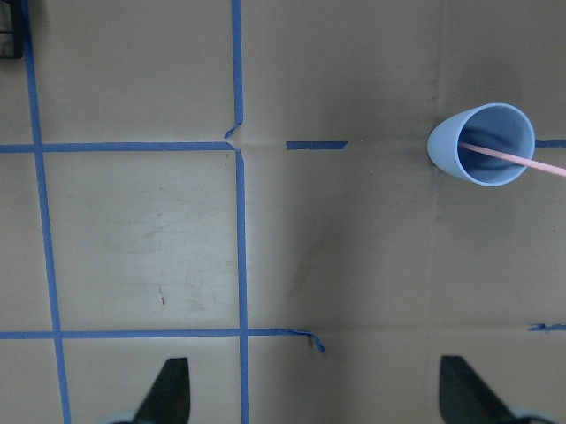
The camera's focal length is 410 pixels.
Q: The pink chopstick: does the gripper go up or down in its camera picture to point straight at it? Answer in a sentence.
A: I'd say up.
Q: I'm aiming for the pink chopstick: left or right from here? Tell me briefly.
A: Hmm, right.
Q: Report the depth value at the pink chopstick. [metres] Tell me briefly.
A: 0.381 metres or so.
